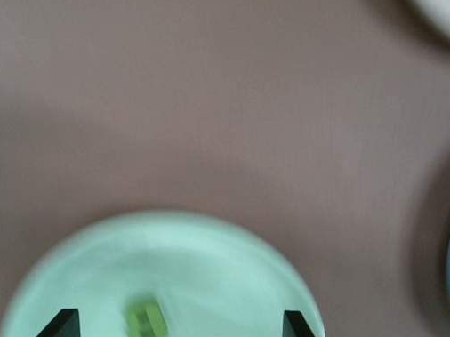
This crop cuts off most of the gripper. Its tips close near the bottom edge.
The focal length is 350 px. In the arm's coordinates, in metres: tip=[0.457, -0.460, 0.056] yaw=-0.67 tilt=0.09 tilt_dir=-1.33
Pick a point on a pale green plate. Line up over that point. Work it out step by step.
Pale green plate: at (222, 288)
Where the gripper would land: (180, 283)
Error right in the image ≈ 0.027 m
Error up in the image ≈ -0.004 m
Image right, in the arm's axes = (cos(yaw), sin(yaw)) = (cos(-0.67), sin(-0.67)) = (0.784, -0.621)
Image up, in the arm's axes = (-sin(yaw), cos(yaw)) = (0.621, 0.784)
Move = error right * image right + error up * image up = 0.027 * (0.784, -0.621) + (-0.004) * (0.621, 0.784) = (0.019, -0.020) m
New position = tip + move = (0.457, -0.460) + (0.019, -0.020) = (0.476, -0.480) m
Distance to move = sqrt(0.019^2 + (-0.020)^2) = 0.028 m
Lined up to begin with (within 0.02 m)? 0.028 >= 0.02, so no
